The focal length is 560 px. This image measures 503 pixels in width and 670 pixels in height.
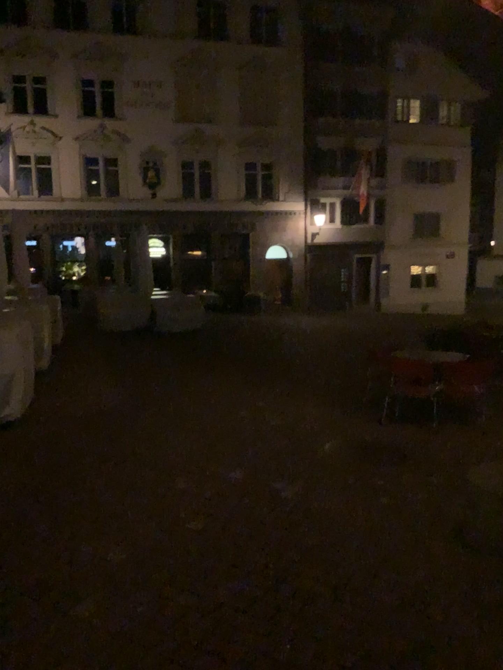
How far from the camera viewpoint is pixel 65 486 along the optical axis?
3.85 meters

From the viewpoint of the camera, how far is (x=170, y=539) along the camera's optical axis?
125 inches

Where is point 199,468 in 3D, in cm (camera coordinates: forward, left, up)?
(433, 40, -109)

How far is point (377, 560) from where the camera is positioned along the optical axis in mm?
3074

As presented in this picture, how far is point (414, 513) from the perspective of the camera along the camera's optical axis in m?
3.72

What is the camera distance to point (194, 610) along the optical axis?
2.53 metres

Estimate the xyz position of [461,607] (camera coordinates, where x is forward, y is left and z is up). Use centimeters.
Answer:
(267, -101, -134)

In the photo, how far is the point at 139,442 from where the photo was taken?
486cm

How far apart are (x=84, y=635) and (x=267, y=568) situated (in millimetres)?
989

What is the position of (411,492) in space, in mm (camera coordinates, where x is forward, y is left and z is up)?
(4066, -1169, -1196)

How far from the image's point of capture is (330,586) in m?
2.79

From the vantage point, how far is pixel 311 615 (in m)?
2.54

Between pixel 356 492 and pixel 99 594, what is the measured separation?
205cm

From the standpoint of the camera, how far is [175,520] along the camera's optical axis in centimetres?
342
